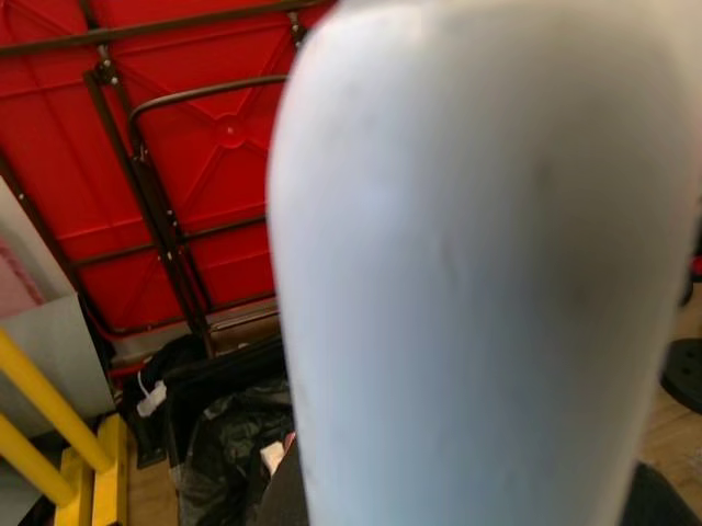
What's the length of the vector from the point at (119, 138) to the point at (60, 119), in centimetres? around 11.1 centimetres
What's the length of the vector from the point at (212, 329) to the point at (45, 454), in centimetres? around 39.8 centimetres
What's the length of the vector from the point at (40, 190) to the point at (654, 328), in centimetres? around 100.5 centimetres
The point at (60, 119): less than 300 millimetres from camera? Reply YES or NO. NO
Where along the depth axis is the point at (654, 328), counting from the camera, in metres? around 0.064 metres
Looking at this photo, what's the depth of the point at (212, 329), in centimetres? around 102.6 centimetres
